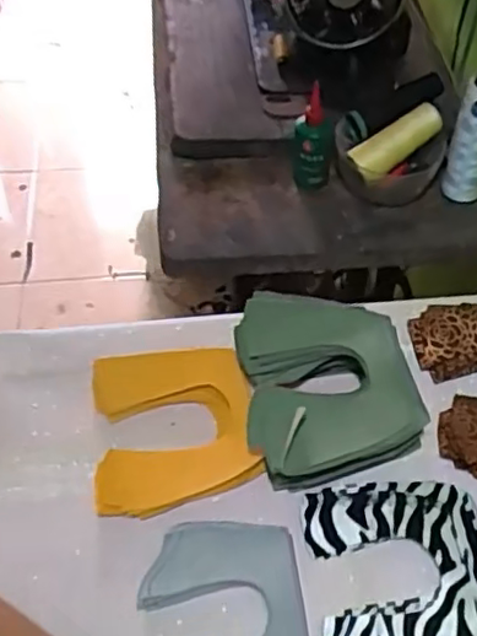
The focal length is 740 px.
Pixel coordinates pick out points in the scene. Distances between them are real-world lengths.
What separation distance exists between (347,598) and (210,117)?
58.3cm

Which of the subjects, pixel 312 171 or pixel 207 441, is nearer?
pixel 207 441

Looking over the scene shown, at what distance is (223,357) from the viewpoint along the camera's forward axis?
0.68 m

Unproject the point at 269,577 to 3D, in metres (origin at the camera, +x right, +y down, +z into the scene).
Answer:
(0.024, 0.200, 0.555)

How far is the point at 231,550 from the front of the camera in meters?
0.57

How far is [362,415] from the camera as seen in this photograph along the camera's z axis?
602 mm

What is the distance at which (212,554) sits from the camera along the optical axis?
569 millimetres

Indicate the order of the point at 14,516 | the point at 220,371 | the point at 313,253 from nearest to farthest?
the point at 14,516 → the point at 220,371 → the point at 313,253

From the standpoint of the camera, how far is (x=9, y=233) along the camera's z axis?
185.9 centimetres

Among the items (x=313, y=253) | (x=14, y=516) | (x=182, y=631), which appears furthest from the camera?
(x=313, y=253)

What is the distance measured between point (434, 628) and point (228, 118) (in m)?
0.62

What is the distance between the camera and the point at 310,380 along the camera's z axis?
67.4cm

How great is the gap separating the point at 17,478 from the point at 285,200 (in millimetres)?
404

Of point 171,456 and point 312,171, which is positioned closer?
point 171,456

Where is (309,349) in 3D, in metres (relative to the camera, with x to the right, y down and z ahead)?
(0.063, 0.028, 0.647)

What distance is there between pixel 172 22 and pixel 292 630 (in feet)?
2.73

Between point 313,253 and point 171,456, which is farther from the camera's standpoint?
point 313,253

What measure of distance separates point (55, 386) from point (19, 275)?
1142 millimetres

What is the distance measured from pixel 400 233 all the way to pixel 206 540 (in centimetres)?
42.4

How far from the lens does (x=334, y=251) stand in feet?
2.65

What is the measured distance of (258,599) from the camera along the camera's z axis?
54.4 centimetres

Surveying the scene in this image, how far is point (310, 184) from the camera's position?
86.1 centimetres

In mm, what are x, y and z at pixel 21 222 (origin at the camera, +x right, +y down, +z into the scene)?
(-517, -223, 1900)
